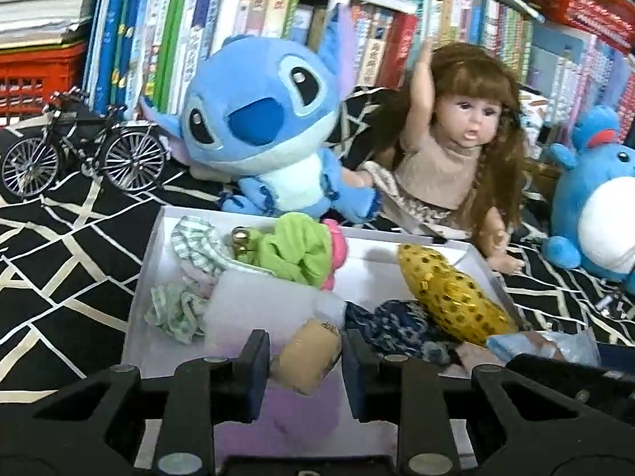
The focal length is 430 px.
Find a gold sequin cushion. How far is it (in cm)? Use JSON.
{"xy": [455, 301], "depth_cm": 27.2}
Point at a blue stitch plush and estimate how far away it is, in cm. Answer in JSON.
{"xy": [258, 118], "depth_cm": 33.9}
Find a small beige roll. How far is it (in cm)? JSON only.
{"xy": [312, 352], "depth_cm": 14.7}
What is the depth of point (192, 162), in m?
0.43
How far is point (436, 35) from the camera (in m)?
0.51
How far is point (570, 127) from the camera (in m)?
0.57
